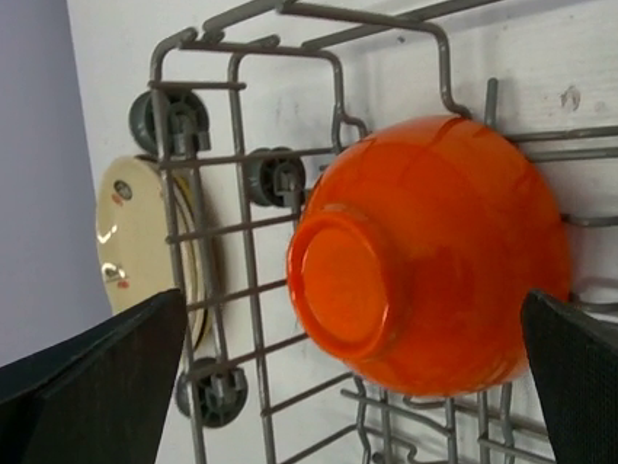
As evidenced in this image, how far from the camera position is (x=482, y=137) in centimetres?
19.5

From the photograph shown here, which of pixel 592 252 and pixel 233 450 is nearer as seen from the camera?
pixel 592 252

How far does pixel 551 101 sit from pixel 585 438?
4.97 inches

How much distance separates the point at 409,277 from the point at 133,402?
0.09 meters

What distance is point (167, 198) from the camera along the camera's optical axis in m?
0.23

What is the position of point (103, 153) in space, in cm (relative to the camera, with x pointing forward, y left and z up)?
(52.2, 18.2, 7.0)

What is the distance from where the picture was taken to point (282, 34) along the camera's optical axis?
30.1cm

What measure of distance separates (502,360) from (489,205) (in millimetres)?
52

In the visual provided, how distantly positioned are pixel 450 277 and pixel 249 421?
269mm

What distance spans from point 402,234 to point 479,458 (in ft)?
0.41

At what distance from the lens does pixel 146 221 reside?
0.43m

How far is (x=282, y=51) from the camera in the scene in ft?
0.74

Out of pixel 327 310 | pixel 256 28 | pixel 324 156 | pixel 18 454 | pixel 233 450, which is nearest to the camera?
pixel 18 454

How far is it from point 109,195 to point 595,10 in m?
0.38

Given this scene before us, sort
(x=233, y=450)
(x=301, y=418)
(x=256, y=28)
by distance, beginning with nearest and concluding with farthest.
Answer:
(x=256, y=28)
(x=301, y=418)
(x=233, y=450)

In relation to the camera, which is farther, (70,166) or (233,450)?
(70,166)

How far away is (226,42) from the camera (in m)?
0.21

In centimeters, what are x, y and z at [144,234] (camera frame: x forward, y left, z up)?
(44.0, 12.3, -0.2)

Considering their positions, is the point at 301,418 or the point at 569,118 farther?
the point at 301,418

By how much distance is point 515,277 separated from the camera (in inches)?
7.00

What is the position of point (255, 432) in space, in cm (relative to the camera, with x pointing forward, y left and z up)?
(39.9, 3.6, -13.8)

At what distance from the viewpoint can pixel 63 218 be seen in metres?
0.58

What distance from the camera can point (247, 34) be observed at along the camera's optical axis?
0.33m
